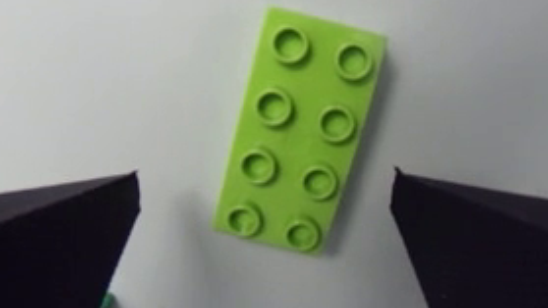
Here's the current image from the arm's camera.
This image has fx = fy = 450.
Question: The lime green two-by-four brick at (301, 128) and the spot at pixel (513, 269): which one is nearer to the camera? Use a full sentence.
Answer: Looking at the lime green two-by-four brick at (301, 128) and the spot at pixel (513, 269), what sits nearer the lens is the spot at pixel (513, 269).

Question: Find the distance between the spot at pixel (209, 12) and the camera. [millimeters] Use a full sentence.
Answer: Looking through the camera, the spot at pixel (209, 12) is about 124 millimeters away.

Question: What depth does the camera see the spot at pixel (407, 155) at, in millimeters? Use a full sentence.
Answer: Looking through the camera, the spot at pixel (407, 155) is about 133 millimeters away.

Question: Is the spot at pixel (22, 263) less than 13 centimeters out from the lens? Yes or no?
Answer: Yes

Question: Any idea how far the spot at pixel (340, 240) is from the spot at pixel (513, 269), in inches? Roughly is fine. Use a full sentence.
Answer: The spot at pixel (513, 269) lies at a distance from the spot at pixel (340, 240) of about 3 inches.

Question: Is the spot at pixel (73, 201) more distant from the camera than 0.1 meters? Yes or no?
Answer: No

